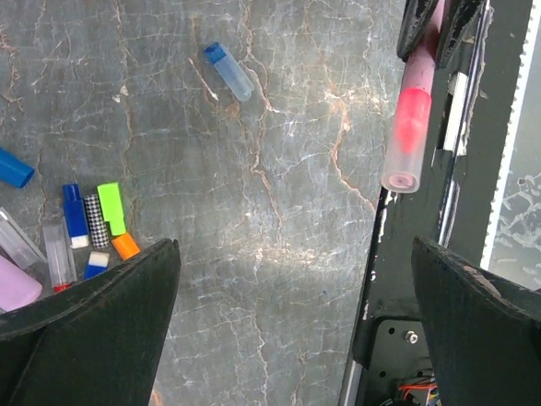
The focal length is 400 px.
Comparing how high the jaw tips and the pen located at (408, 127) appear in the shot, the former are lower.
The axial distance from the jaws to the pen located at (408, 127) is 2.6 centimetres.
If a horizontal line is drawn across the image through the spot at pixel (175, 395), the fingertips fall above it.
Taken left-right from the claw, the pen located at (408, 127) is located 4.0 centimetres right.
